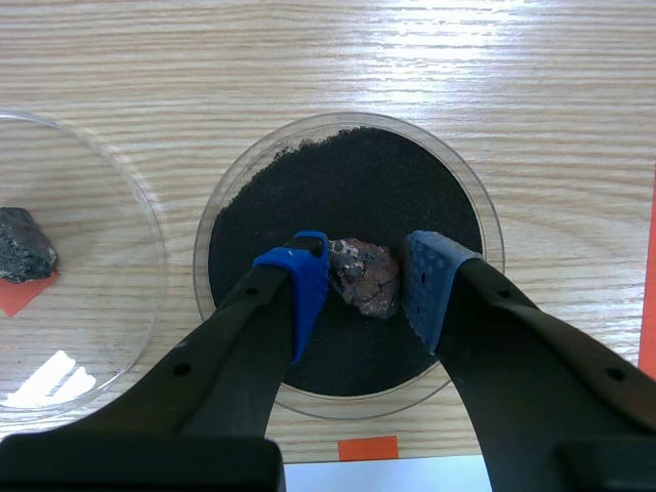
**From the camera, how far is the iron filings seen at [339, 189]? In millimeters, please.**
125 mm

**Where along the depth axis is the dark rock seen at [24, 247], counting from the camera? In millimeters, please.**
108 mm

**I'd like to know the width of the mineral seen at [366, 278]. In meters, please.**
0.024 m

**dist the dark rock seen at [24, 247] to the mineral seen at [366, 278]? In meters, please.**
0.101 m

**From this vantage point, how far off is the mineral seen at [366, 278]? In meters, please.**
0.139 m

